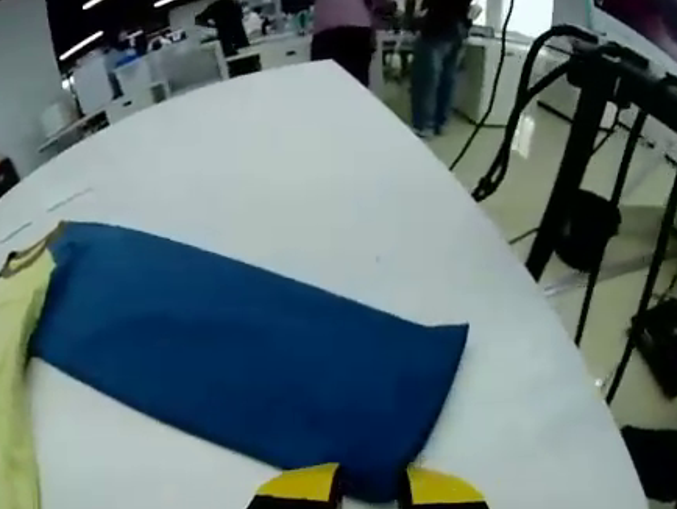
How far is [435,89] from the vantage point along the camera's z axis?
1975mm

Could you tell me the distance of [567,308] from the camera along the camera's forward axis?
1103 millimetres

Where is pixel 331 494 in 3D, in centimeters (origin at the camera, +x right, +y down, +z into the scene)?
(-0.3, 7.0, 7.9)

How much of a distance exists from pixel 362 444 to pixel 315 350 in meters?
0.05

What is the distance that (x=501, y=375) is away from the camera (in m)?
0.14

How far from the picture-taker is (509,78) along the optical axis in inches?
87.01

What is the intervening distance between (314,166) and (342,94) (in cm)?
23.9

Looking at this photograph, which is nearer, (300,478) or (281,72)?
(300,478)

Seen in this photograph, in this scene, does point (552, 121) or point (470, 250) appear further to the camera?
point (552, 121)

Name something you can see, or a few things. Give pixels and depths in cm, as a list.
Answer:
- blue sleeve (242, 350): 16.1 cm

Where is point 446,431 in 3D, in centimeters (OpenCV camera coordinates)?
(4.7, 7.5, 12.2)

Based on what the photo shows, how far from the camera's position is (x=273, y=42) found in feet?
6.20

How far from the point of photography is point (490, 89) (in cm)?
224.9

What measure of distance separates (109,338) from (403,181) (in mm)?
249

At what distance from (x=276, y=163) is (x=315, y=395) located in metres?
0.24

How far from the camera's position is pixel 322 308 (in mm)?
175

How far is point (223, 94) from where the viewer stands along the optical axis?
1.992 ft

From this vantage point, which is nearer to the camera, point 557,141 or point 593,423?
point 593,423
